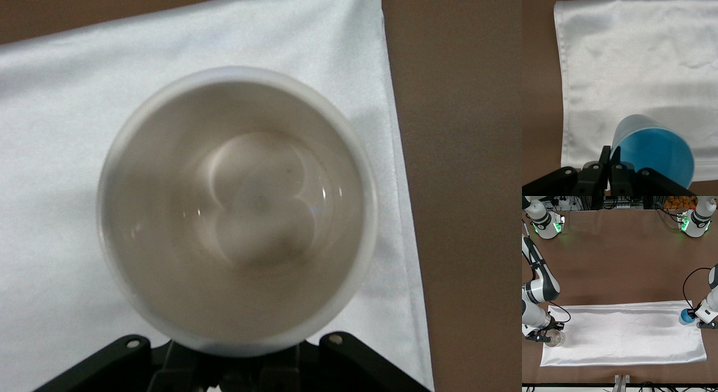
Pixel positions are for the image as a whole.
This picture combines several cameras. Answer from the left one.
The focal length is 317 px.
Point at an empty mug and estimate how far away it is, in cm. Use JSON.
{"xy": [237, 209], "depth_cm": 19.9}
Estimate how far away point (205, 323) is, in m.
0.11
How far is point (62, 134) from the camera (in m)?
0.25
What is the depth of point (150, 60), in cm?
23.7
